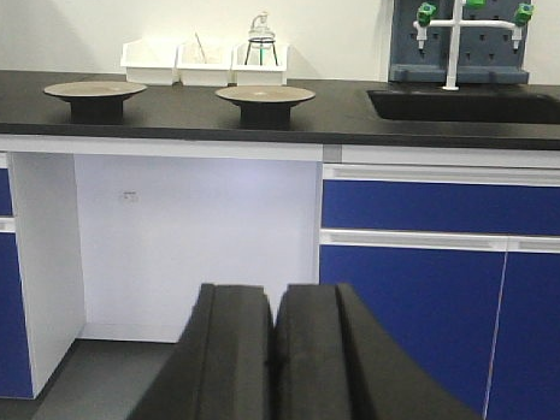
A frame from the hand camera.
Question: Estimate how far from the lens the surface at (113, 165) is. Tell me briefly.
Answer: The surface at (113, 165) appears at a camera distance of 1.63m.

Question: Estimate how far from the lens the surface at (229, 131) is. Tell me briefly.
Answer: The surface at (229, 131) appears at a camera distance of 1.19m.

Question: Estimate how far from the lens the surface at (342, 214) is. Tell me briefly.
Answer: The surface at (342, 214) appears at a camera distance of 1.26m.

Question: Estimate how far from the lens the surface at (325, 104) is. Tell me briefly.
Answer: The surface at (325, 104) appears at a camera distance of 1.48m.

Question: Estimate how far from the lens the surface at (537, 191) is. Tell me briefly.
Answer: The surface at (537, 191) appears at a camera distance of 1.23m.

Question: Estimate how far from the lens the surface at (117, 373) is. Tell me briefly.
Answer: The surface at (117, 373) appears at a camera distance of 1.70m.

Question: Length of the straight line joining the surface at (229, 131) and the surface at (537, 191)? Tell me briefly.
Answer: Between the surface at (229, 131) and the surface at (537, 191), the distance is 0.64m.

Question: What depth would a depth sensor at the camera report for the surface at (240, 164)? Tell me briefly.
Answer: The surface at (240, 164) has a depth from the camera of 1.61m.

